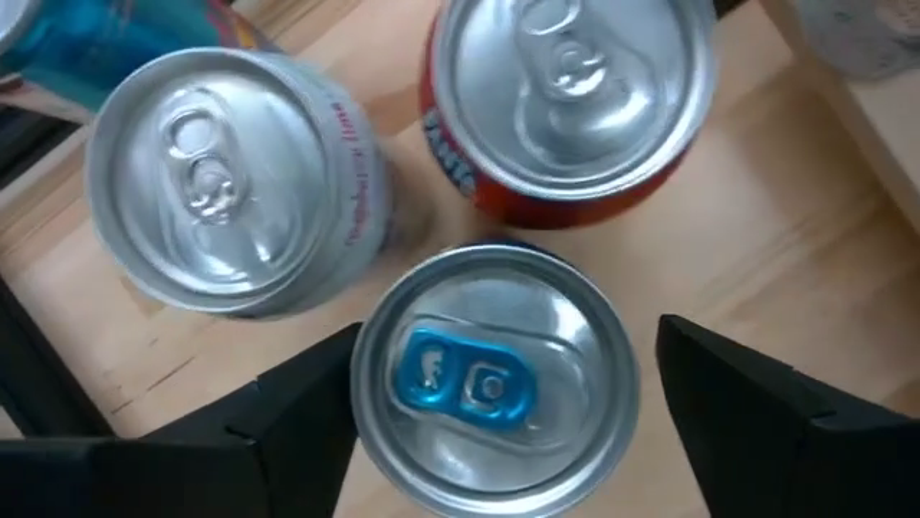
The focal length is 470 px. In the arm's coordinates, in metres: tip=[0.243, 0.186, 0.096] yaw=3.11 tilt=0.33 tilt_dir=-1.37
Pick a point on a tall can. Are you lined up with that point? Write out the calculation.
Tall can: at (237, 174)
Spot straight below the gripper: (506, 343)
Offset right in the image ≈ -0.049 m
Offset up in the image ≈ 0.035 m
Image right, in the arm's axes = (cos(yaw), sin(yaw)) = (cos(3.11), sin(3.11)) = (-1.000, 0.032)
Image up, in the arm's axes = (-sin(yaw), cos(yaw)) = (-0.032, -1.000)
Move = offset right · image right + offset up · image up = -0.049 · (-1.000, 0.032) + 0.035 · (-0.032, -1.000) = (0.048, -0.037) m
Goal = tip + move = (0.243, 0.186) + (0.048, -0.037) = (0.291, 0.149) m
Distance to move = √(0.048² + (-0.037)²) = 0.061 m
Lined up (within 0.02 m)? 0.061 ≥ 0.02, so no
